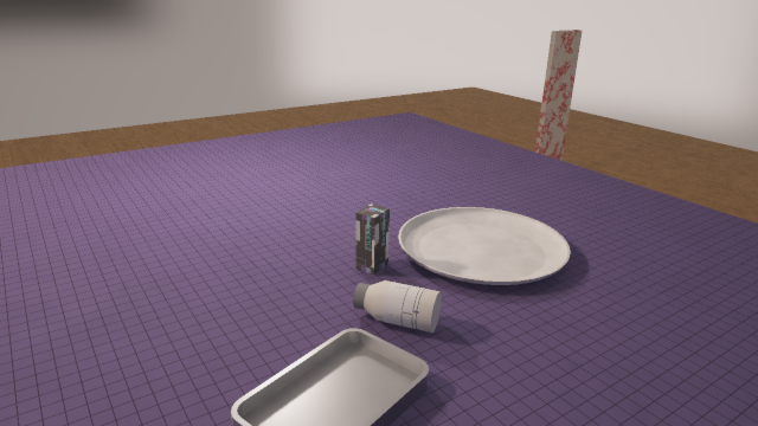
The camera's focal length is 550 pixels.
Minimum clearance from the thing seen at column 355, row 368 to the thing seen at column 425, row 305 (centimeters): 3.5 cm
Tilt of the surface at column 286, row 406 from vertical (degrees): 90 deg
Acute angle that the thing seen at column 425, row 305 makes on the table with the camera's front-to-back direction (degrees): 70 deg
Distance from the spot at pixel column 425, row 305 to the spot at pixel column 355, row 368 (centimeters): 10.3 cm
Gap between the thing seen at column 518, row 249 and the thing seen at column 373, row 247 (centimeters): 2.4 cm
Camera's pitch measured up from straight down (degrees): 67 deg
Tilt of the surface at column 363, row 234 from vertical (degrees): 0 deg
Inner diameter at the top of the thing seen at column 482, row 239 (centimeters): 24.0 cm
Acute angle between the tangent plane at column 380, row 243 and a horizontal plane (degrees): 90 deg
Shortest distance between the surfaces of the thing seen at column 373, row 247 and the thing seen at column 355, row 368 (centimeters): 15.3 cm
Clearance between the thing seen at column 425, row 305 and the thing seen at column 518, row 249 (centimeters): 7.3 cm
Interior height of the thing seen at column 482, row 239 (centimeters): 1.7 cm
